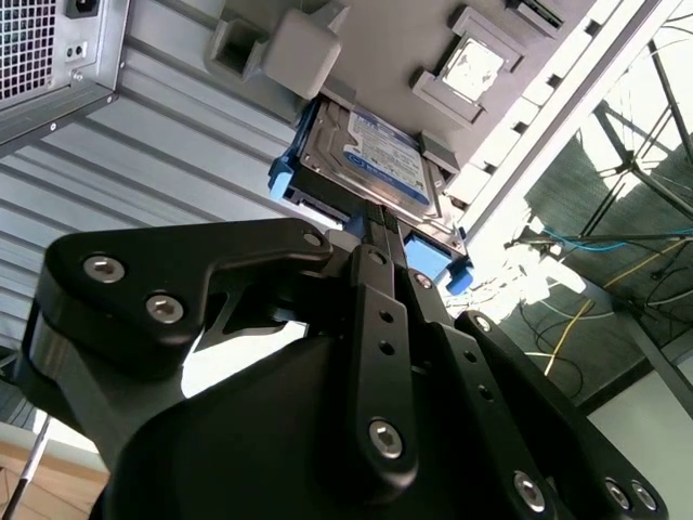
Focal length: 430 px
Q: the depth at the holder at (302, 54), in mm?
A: 187 mm
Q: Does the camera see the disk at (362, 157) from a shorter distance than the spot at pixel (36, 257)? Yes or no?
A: yes
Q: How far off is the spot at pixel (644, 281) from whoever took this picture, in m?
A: 1.402 m
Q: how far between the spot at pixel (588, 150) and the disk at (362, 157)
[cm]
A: 118.8 cm
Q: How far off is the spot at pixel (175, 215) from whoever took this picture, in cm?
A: 40.6 cm
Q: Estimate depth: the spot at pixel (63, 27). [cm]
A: 26.7 cm
